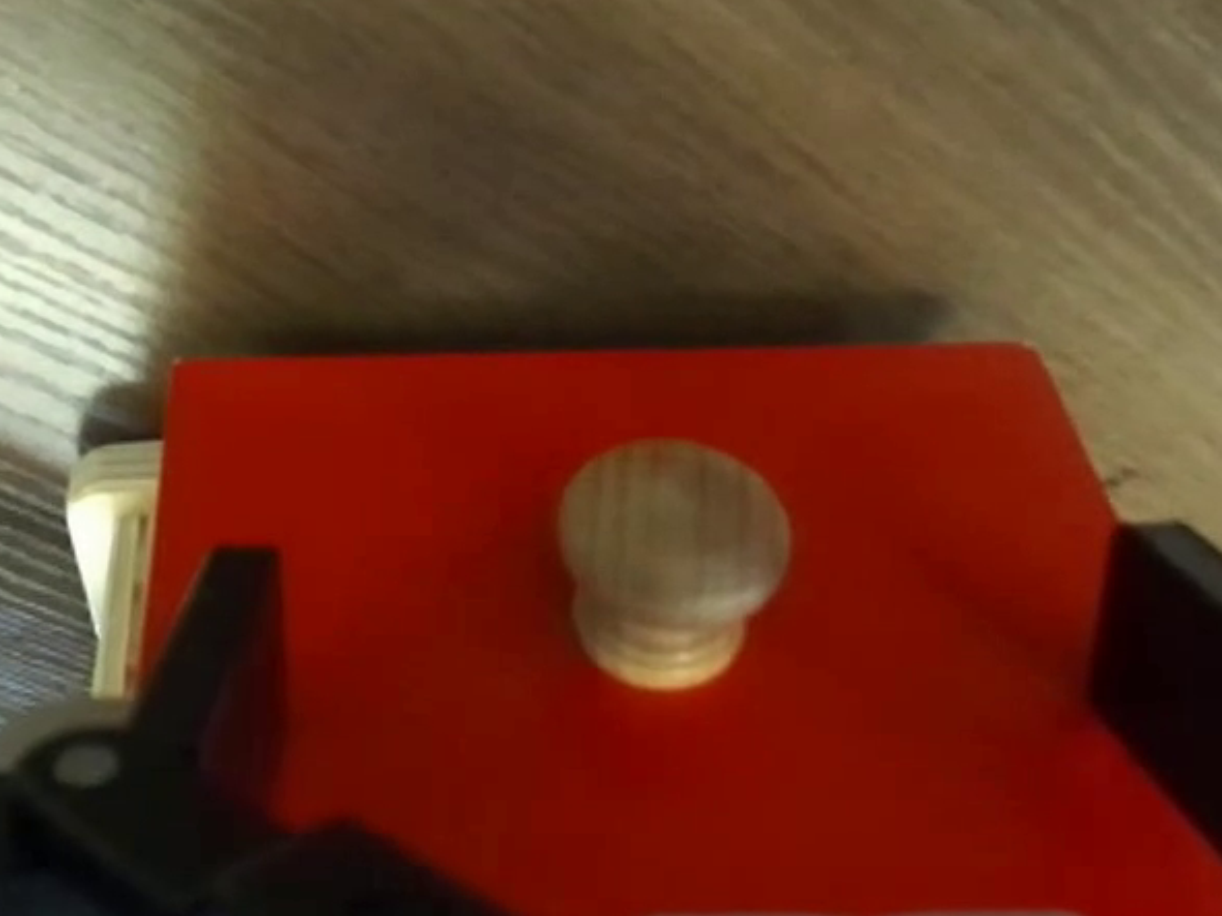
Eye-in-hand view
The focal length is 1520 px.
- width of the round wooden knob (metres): 0.023
